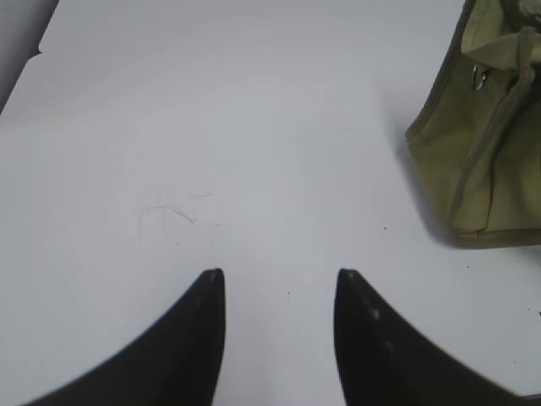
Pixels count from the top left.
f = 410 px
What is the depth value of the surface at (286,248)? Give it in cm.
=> I'd say 41.4 centimetres.
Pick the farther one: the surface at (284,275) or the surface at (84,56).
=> The surface at (84,56) is farther.
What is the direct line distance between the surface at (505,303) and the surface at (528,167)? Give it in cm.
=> 11.9 centimetres
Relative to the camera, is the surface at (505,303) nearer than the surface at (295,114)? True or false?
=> true
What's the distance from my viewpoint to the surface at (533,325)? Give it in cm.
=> I'd estimate 35.4 centimetres.
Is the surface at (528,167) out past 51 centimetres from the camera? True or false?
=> false
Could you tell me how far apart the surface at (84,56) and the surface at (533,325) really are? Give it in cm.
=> Estimated: 69.1 centimetres.
